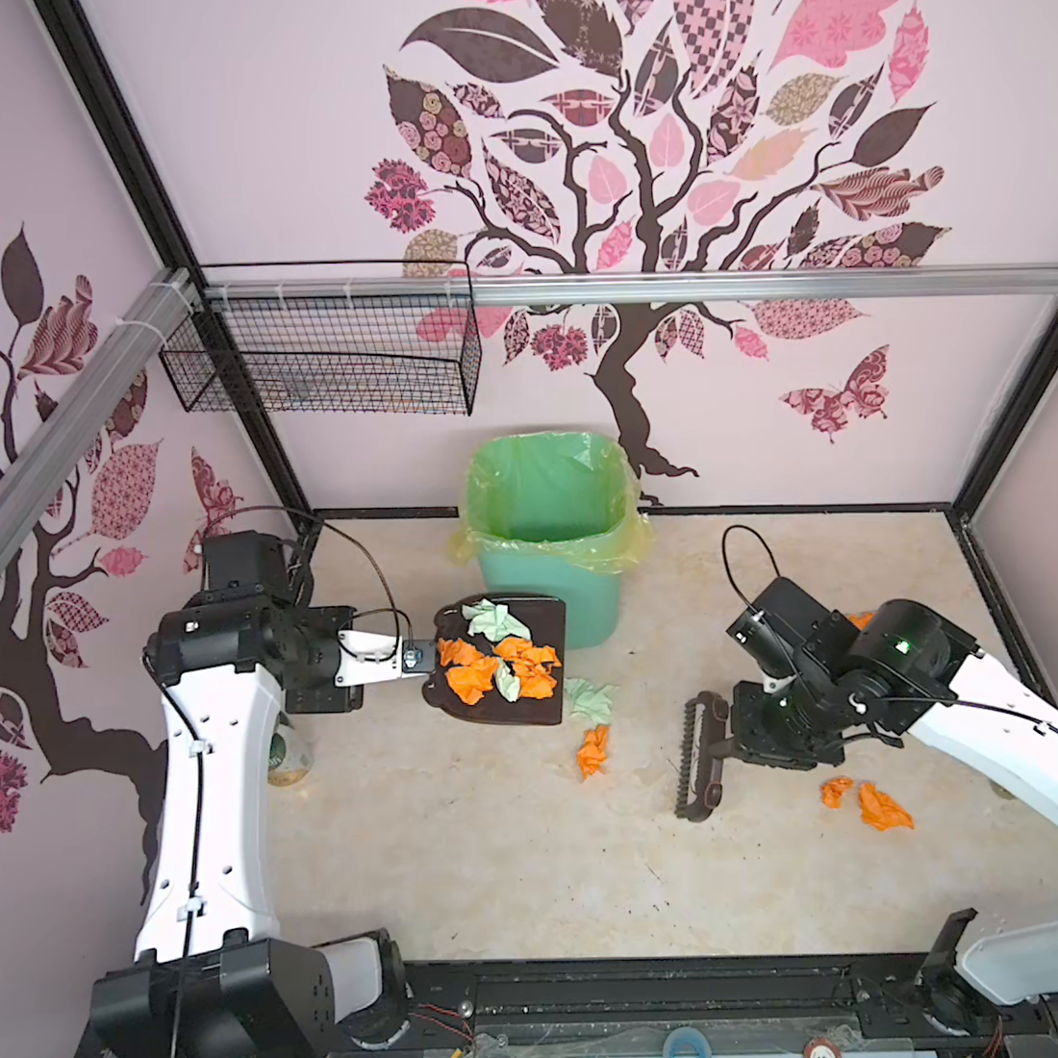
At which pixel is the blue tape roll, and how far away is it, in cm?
(686, 1051), 72.7 cm
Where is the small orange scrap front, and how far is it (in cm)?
(832, 793), 89.8 cm
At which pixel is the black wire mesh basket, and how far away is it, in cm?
(422, 359), 83.9 cm
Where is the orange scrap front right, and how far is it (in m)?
(877, 806), 0.877 m
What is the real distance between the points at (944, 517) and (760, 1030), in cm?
87.9
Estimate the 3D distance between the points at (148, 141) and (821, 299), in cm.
86.3
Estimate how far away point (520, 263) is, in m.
0.932
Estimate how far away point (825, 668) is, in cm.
51.7
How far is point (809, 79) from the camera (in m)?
0.774
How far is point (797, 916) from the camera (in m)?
0.824
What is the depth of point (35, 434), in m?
0.683
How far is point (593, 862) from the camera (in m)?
0.859
